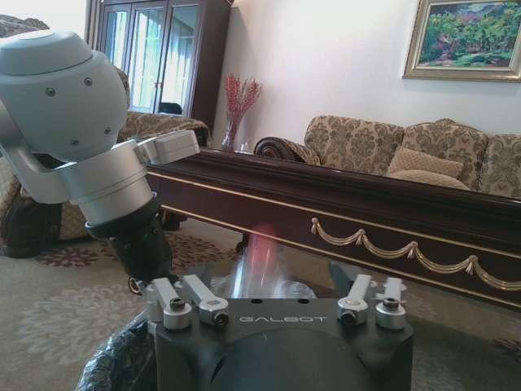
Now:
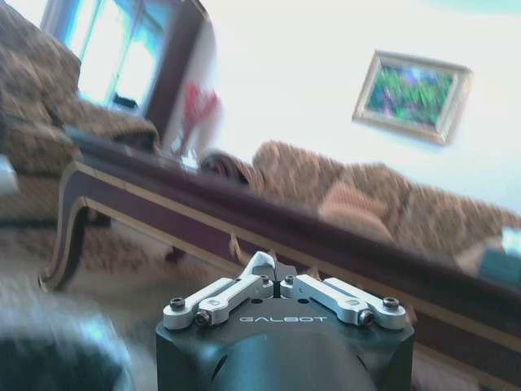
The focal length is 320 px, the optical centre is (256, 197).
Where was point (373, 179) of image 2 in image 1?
[441, 138]
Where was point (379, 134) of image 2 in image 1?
[440, 87]
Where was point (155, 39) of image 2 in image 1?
[187, 41]
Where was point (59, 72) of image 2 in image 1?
hidden
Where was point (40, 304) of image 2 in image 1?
[135, 307]
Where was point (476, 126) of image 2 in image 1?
out of view
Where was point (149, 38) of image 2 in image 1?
[182, 42]
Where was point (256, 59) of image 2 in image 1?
[291, 37]
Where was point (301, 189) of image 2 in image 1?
[361, 161]
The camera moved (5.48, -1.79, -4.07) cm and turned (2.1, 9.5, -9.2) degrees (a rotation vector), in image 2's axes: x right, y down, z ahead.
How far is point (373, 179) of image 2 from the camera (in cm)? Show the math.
In image 1: (441, 138)
Lens distortion: small
With the camera's turn undone = (441, 138) rotated by (-2.1, -9.5, 9.2) degrees = (381, 178)
Disparity in x = 381 - 373 = 8 px, too small to triangulate
Depth by eye ~ 246.6 cm
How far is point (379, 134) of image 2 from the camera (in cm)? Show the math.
In image 1: (440, 87)
Lens distortion: small
With the camera's turn undone = (440, 87) rotated by (-2.1, -9.5, 9.2) degrees = (386, 132)
Disparity in x = 386 - 379 = 7 px, too small to triangulate
Depth by eye ~ 274.3 cm
